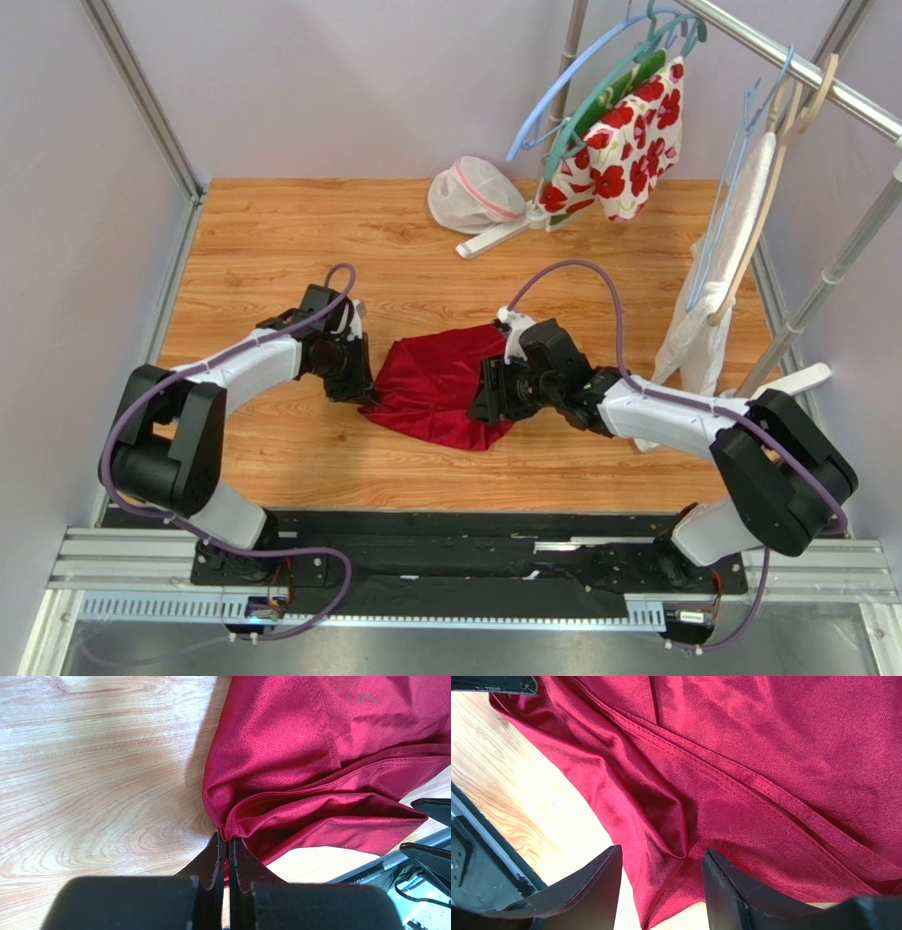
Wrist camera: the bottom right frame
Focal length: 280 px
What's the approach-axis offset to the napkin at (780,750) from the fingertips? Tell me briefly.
Roughly 4.5 cm.
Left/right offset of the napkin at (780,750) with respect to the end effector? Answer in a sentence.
It comes to 6.5 cm to the right.
